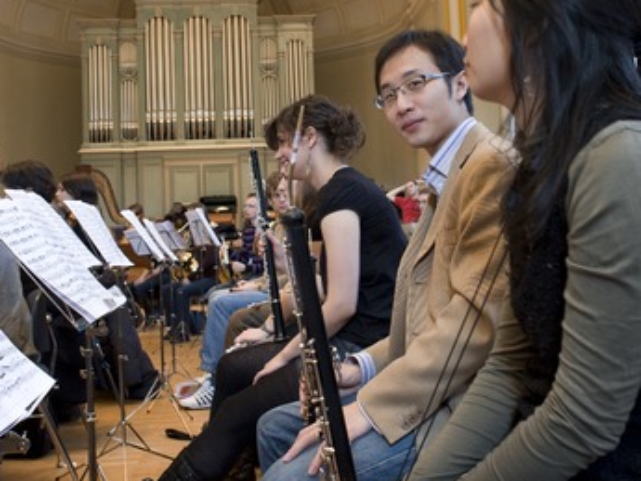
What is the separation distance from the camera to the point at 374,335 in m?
2.42

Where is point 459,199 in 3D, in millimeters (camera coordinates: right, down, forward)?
(251, -74, 1569)

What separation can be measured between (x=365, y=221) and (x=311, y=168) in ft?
1.07

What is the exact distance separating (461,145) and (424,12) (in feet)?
30.8

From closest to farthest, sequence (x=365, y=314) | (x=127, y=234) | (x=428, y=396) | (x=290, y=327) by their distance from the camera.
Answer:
(x=428, y=396) < (x=365, y=314) < (x=290, y=327) < (x=127, y=234)

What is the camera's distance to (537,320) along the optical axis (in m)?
1.11

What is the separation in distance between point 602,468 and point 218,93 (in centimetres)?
1225

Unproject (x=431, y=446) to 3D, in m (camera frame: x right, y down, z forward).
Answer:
(0.16, 0.30, 1.30)

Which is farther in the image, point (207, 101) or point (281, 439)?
point (207, 101)

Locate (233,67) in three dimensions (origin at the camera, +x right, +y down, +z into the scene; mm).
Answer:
(-1301, -2578, 12941)

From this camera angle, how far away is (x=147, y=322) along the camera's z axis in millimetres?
8949

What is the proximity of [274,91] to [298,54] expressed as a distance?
2.20ft

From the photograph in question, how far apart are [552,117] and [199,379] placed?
4.14 meters

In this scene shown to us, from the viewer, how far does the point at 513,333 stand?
1.30 m

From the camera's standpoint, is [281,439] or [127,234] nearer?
[281,439]

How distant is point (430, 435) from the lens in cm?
157

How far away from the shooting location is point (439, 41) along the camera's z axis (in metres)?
2.06

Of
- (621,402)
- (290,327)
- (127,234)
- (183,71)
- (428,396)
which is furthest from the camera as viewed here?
(183,71)

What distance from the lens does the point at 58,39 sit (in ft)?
43.1

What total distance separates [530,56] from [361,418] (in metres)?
0.77

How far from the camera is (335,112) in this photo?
2.67 m

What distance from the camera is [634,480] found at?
3.42 ft

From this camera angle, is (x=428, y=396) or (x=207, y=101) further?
(x=207, y=101)
